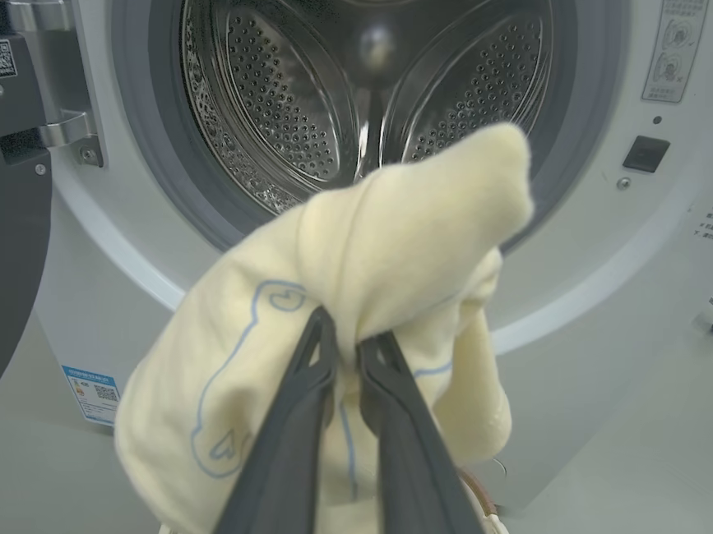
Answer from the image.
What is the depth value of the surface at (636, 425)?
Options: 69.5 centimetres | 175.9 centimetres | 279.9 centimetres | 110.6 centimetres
69.5 centimetres
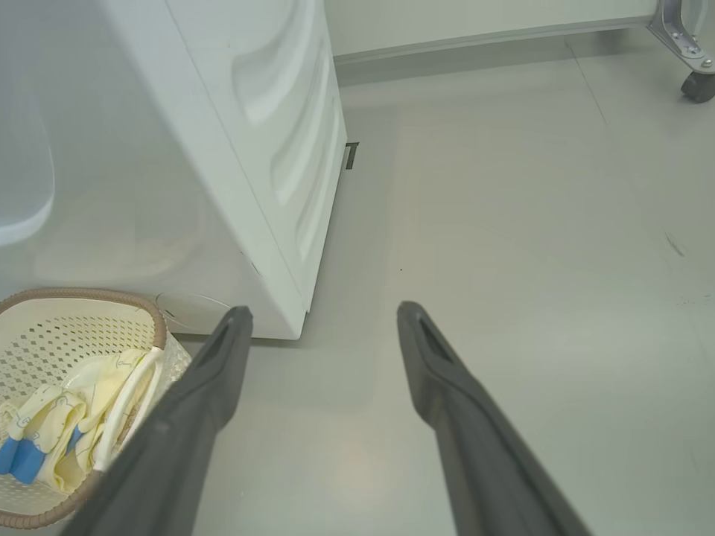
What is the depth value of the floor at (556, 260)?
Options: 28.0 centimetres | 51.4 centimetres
51.4 centimetres
